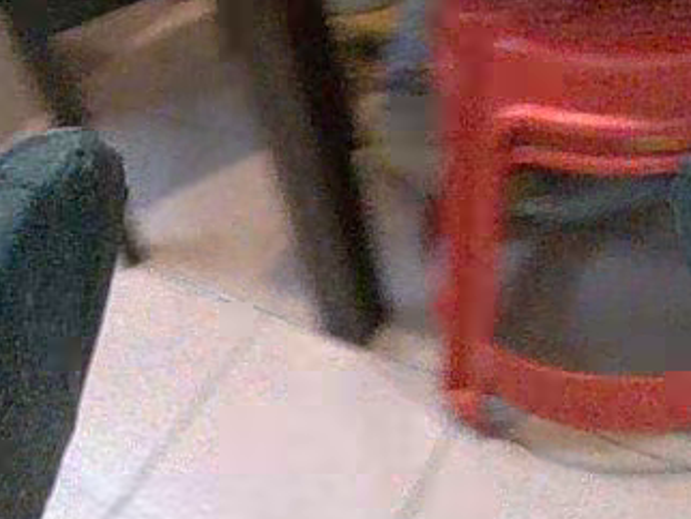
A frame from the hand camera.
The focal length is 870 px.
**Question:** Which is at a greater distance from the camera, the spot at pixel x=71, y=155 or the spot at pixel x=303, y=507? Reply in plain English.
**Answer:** The more distant is the spot at pixel x=303, y=507.

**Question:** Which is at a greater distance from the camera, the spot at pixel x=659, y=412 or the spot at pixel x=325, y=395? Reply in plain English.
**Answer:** The more distant is the spot at pixel x=325, y=395.

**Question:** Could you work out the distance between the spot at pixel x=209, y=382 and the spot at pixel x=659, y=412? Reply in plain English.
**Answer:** It comes to 49.2 centimetres.

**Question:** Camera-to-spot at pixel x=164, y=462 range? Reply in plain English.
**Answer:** 95.9 centimetres from the camera.

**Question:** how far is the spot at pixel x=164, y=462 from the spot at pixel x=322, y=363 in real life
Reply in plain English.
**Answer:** The distance is about 19.9 centimetres.

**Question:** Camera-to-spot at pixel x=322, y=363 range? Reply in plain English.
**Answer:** About 100.3 centimetres from the camera.

